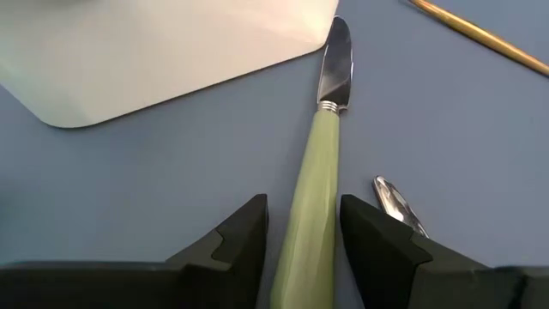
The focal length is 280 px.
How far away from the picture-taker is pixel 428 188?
0.11m

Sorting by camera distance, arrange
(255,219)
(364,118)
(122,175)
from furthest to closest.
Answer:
(364,118) > (122,175) > (255,219)

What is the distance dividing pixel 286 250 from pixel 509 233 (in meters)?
0.08

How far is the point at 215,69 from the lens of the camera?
5.13 inches

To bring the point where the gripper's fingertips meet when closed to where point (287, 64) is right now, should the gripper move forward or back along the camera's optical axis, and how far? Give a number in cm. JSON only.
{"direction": "forward", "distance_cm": 3.5}

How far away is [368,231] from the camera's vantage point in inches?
3.16

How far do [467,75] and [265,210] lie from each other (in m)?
0.13

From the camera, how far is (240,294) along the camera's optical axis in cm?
6.4

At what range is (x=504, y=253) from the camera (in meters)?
0.09

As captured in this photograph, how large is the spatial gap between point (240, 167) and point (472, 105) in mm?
116

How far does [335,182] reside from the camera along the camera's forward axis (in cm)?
9.7

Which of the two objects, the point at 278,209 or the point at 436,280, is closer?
the point at 436,280

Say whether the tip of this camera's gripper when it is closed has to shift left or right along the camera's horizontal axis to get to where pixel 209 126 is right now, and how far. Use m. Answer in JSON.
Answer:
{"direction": "left", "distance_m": 0.039}

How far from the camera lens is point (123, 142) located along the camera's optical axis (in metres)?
0.11

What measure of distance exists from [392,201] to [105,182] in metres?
0.11

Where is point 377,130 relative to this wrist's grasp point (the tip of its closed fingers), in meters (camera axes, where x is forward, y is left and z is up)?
(0.013, -0.034, 0.031)

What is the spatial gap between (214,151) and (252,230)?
47mm

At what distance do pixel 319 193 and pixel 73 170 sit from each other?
93 millimetres

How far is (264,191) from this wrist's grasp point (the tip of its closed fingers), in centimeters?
1.7

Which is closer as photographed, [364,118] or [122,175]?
[122,175]

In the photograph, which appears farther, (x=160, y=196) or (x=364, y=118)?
(x=364, y=118)

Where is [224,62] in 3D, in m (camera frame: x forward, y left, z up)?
(0.130, 0.025, 0.045)

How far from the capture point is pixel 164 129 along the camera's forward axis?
118 millimetres

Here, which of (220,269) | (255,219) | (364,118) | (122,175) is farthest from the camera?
(364,118)

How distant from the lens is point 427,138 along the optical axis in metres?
0.12

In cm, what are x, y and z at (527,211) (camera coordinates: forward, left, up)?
(10.2, -9.3, -2.0)

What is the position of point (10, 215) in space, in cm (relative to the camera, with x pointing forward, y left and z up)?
(9.4, 9.1, -2.0)
